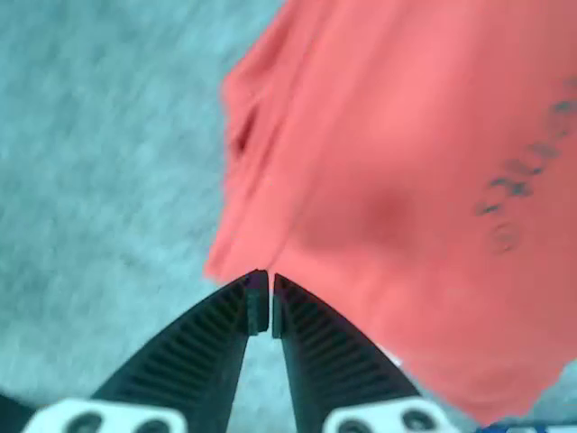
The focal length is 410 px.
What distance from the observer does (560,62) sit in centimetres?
13.1

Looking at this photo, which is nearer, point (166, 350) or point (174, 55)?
point (166, 350)

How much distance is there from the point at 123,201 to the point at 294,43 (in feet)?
0.304

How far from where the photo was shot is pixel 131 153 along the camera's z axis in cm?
15.6

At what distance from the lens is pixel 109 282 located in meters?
0.190

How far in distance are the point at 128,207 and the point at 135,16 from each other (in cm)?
7.3

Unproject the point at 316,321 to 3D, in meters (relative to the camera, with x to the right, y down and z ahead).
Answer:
(0.005, 0.028, 0.107)

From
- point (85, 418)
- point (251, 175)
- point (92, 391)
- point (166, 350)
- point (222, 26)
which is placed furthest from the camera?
point (92, 391)

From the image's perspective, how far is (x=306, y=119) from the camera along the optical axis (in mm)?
143

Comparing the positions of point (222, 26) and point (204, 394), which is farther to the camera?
point (222, 26)

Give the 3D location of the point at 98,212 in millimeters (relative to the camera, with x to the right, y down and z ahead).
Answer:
(-83, -2, 170)

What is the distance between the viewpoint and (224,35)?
0.133 m

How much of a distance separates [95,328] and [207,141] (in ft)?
0.398

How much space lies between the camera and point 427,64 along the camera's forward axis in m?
0.133

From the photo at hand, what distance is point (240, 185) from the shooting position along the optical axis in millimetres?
159

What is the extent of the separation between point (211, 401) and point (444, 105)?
115 millimetres

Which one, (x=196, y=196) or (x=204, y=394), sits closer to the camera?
(x=204, y=394)

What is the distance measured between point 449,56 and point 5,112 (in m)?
0.159

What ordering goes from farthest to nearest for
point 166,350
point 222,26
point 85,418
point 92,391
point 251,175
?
1. point 92,391
2. point 251,175
3. point 222,26
4. point 166,350
5. point 85,418

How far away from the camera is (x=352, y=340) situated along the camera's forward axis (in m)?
0.099

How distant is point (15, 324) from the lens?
206mm

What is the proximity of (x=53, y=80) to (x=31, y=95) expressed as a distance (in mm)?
11

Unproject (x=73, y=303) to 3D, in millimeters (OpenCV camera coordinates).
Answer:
(-108, 42, 198)
